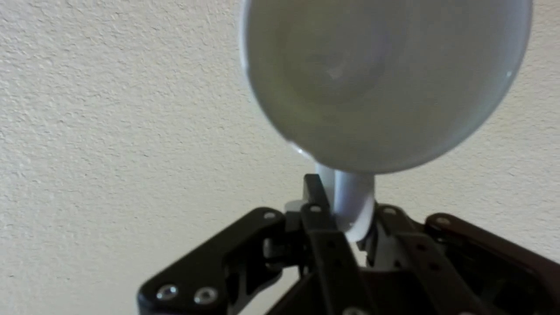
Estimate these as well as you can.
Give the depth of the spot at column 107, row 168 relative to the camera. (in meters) 0.427
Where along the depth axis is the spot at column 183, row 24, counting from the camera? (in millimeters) 391
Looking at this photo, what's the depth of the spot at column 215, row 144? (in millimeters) 444
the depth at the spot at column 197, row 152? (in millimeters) 443
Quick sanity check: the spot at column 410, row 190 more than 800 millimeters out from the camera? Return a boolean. false
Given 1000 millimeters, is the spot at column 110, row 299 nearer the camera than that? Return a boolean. true
